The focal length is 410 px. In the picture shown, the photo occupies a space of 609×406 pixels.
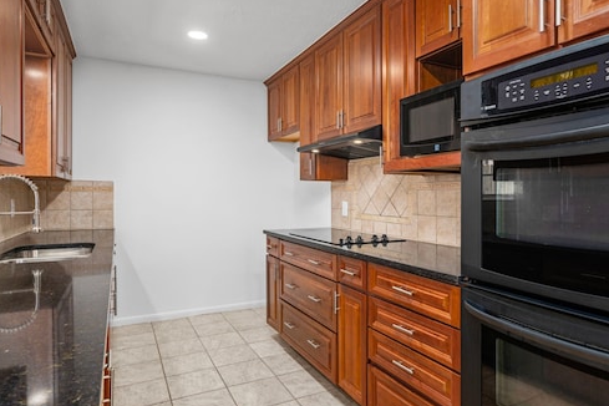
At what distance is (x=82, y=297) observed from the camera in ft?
4.81

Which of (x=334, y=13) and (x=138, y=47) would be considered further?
(x=138, y=47)

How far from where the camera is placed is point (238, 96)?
171 inches

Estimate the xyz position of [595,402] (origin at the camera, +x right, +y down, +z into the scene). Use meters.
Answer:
(0.78, 0.54, 1.07)

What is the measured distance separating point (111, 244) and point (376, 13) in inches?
91.6

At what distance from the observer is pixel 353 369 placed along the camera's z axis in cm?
232

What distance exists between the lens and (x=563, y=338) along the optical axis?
43.9 inches

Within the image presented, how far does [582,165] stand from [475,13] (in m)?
0.70

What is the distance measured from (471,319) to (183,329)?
2.96 m

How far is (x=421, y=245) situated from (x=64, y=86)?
282cm

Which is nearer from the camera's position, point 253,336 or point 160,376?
point 160,376

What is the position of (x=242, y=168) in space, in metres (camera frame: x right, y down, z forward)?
(-0.64, -0.36, 4.38)

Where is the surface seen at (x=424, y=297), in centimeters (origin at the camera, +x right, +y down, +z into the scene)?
(51, 40, 174)

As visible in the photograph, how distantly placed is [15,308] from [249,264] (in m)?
3.11

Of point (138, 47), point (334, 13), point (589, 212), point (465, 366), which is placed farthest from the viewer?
point (138, 47)

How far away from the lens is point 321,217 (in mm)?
4265

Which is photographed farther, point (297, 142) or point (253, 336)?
point (297, 142)

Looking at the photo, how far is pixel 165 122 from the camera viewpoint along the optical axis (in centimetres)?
406

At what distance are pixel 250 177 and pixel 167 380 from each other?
7.14 feet

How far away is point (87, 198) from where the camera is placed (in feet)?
12.5

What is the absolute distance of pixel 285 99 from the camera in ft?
12.9

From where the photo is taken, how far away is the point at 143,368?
9.88ft

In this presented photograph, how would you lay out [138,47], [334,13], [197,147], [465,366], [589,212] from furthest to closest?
[197,147] > [138,47] > [334,13] > [465,366] > [589,212]
